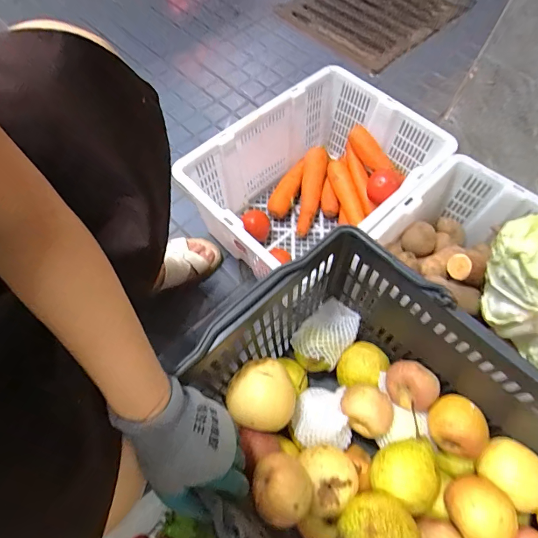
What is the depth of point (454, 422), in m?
0.420
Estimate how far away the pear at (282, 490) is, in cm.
38.3
